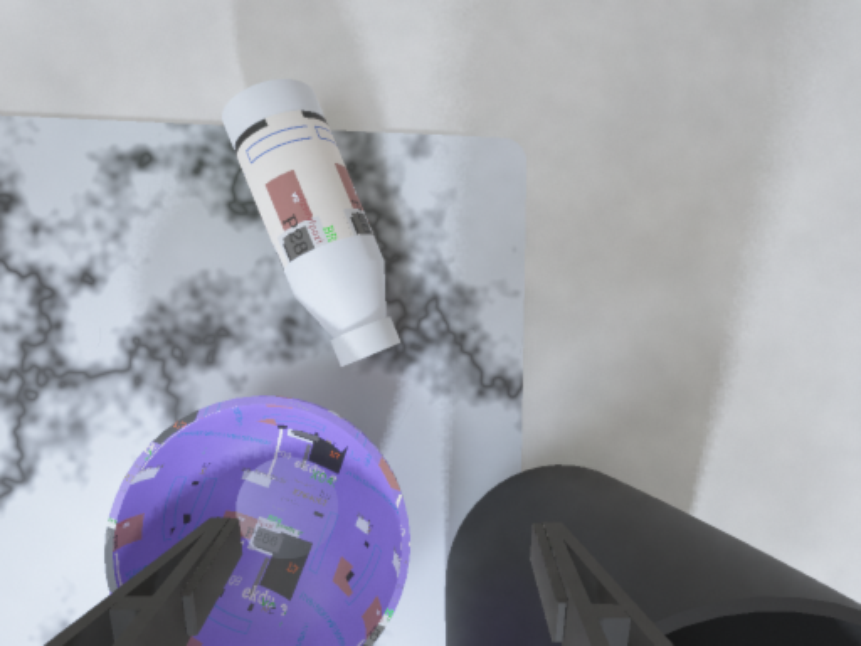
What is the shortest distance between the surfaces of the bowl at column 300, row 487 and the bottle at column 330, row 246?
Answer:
Approximately 2 cm.
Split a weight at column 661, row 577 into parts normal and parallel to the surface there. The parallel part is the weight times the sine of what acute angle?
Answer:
Approximately 88°.
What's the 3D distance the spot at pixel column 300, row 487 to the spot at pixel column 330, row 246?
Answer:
Approximately 12 cm.
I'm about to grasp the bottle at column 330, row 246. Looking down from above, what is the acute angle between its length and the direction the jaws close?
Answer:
Approximately 67°.
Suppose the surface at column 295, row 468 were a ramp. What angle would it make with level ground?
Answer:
Approximately 0°.
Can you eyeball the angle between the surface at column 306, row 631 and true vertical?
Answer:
Approximately 35°.
